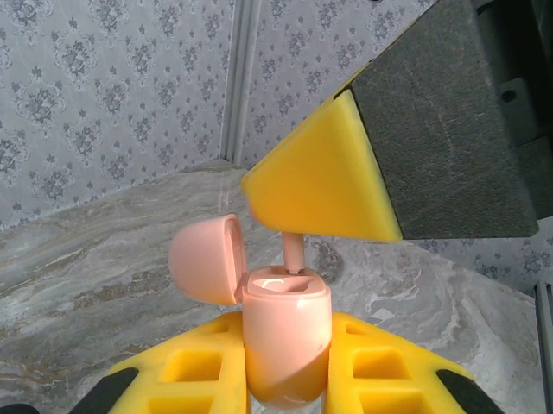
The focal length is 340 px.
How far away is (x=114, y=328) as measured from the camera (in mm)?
378

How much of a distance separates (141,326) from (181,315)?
0.155 feet

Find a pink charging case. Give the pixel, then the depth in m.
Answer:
(285, 332), 0.068 m

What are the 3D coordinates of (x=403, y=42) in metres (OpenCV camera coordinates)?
(0.025, -0.034, 0.070)

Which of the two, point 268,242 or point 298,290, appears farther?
point 268,242

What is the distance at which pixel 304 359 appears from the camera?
0.068 m

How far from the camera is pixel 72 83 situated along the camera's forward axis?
510 mm

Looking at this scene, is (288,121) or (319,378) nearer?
(319,378)

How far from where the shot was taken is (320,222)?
85 millimetres

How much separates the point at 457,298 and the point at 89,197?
0.653m

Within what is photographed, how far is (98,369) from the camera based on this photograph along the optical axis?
1.100 ft

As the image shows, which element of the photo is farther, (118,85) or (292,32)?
(292,32)

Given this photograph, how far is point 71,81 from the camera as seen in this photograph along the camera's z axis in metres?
0.510

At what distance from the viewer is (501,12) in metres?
0.080

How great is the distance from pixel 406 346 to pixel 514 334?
21.43 inches

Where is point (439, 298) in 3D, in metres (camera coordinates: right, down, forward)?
(0.248, 0.143, 0.526)

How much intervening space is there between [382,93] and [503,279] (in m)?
0.735

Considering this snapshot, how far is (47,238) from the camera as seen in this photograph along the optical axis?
0.486 metres
